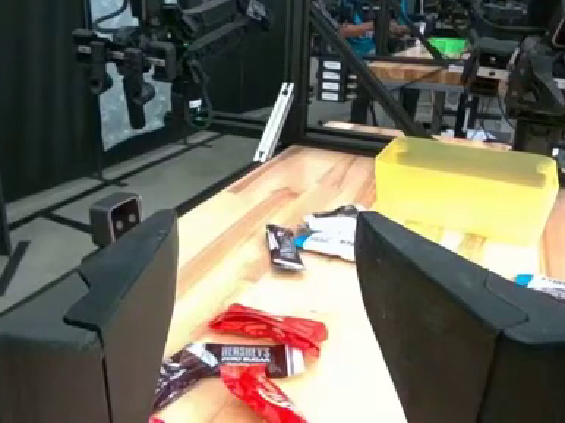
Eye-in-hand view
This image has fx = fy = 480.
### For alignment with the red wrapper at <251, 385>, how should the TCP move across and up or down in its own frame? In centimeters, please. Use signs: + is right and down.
0.1, 18.3

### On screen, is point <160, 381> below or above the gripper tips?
below

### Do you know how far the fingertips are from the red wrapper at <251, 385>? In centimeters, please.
22.6

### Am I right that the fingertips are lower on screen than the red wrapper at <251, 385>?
no

